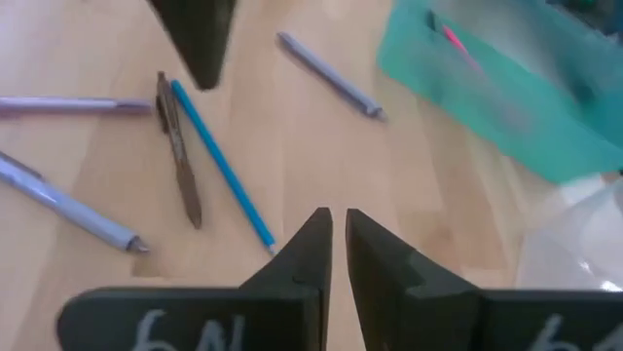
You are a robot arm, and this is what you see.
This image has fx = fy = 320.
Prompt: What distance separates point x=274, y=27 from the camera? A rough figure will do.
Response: approx. 0.34 metres

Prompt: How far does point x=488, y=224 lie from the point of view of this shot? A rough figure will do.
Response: approx. 0.28 metres

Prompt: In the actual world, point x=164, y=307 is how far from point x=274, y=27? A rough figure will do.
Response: approx. 0.35 metres

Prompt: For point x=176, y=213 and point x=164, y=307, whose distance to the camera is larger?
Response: point x=176, y=213

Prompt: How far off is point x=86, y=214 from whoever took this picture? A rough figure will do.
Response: approx. 0.19 metres

